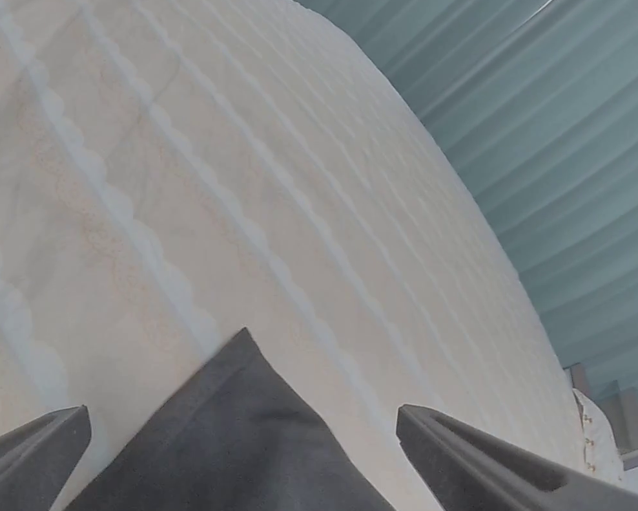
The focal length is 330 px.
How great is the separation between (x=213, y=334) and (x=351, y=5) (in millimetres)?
1501

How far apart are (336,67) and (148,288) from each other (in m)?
0.642

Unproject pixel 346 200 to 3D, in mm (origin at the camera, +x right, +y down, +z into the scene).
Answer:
(30, -58, 360)

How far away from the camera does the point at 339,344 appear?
0.811 feet

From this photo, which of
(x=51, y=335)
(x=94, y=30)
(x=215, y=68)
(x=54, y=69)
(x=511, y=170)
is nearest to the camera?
(x=51, y=335)

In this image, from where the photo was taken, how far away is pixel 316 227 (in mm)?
293

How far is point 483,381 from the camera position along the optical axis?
43.6 cm

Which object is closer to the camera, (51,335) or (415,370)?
(51,335)

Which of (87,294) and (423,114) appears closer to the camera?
(87,294)

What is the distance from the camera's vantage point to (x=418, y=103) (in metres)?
1.257

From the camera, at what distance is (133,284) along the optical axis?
0.491 feet

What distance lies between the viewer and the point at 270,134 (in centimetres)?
31.3

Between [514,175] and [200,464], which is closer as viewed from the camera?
[200,464]

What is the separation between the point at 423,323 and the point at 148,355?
0.977ft

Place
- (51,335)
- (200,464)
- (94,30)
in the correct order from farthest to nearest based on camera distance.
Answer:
(94,30), (200,464), (51,335)

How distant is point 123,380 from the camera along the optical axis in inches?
4.99

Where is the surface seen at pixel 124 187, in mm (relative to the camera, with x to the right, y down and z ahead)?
(-110, -40, 168)

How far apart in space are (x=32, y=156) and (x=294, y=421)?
0.204 m

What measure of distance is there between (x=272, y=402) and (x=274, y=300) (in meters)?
0.069

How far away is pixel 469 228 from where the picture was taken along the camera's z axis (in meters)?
0.765

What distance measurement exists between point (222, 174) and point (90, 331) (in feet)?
0.489

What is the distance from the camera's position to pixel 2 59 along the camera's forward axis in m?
0.132

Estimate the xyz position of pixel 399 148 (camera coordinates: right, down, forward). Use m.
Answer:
(0.160, -0.204, 0.644)
